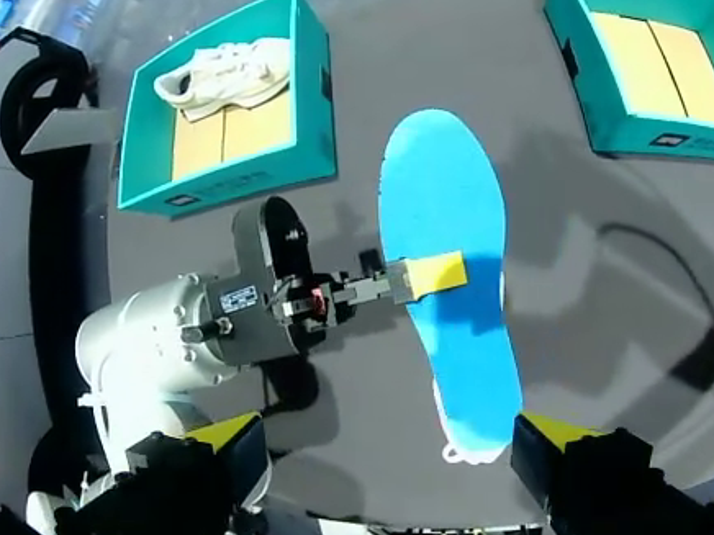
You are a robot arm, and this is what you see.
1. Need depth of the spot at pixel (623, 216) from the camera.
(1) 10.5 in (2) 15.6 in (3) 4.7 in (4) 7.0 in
2
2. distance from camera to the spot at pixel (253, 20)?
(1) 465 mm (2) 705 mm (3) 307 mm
1
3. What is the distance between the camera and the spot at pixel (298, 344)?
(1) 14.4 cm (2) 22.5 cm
2
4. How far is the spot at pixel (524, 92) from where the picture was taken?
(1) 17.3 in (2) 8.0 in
1
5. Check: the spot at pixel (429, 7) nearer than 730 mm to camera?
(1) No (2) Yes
2
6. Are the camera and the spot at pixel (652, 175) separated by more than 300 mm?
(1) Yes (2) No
1
